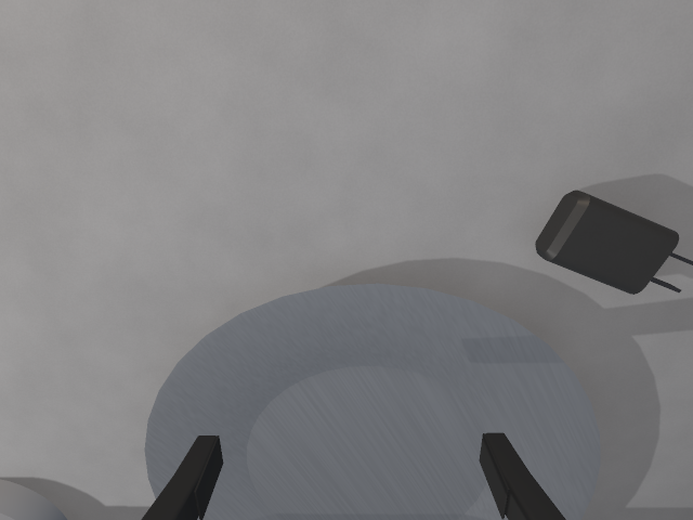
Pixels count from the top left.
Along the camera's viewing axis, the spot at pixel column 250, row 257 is 179 mm out.
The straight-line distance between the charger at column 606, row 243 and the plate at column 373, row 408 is 136 mm.
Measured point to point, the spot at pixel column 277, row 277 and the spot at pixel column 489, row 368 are 112 mm apart.
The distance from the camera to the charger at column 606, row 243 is 154 mm.
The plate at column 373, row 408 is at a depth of 205 mm.
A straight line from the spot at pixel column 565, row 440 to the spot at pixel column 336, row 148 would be 186 mm long.
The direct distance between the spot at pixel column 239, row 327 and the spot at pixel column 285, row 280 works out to 30 mm.
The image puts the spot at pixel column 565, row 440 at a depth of 197 mm.
